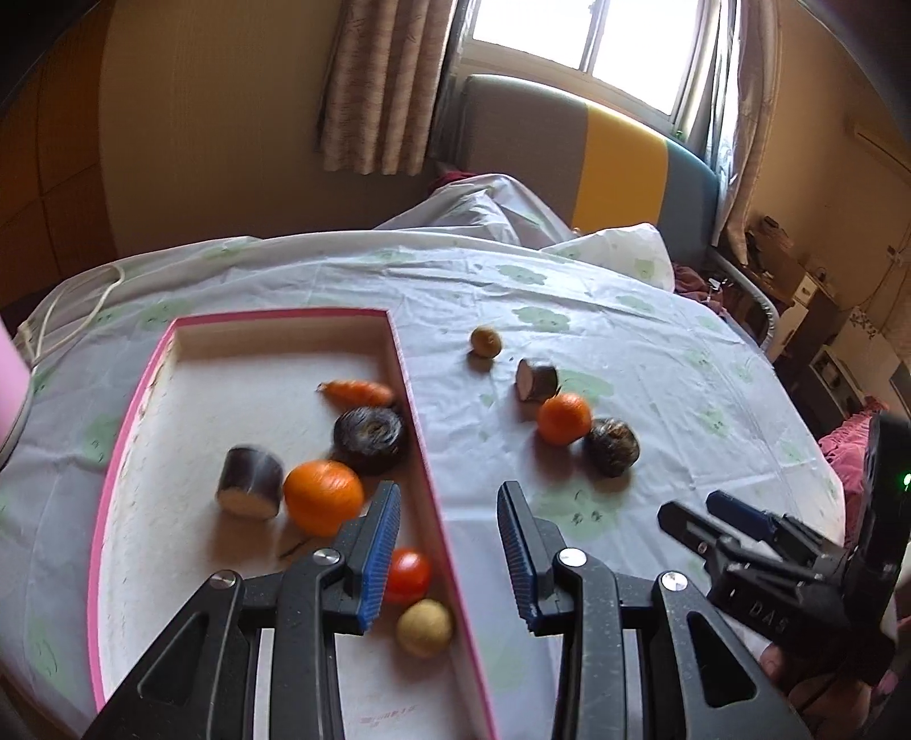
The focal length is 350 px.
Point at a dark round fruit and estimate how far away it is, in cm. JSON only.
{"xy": [368, 435], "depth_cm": 19.4}
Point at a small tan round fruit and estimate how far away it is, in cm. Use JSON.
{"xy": [425, 625], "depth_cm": 12.9}
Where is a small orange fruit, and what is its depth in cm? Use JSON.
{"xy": [324, 494], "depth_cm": 15.4}
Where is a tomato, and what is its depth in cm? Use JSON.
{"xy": [409, 571], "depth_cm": 14.5}
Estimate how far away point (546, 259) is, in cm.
47.9
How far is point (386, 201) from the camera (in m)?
1.028
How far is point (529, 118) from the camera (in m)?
0.770
